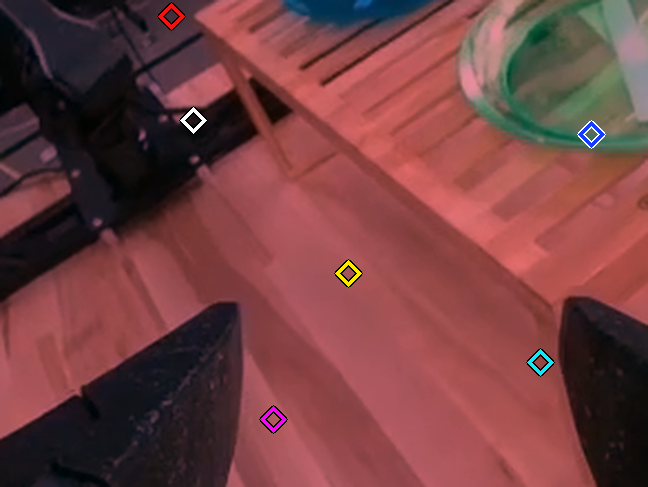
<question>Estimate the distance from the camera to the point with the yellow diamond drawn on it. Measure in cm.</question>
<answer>54.1</answer>
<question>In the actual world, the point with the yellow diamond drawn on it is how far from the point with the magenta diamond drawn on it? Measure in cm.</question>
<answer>12.4</answer>
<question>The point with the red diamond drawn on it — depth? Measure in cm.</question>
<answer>322.6</answer>
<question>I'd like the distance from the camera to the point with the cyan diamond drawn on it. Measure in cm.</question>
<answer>43.1</answer>
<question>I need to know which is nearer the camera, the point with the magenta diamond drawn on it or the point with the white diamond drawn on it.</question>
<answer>point with the magenta diamond drawn on it</answer>
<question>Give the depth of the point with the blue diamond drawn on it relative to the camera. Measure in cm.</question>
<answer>29.6</answer>
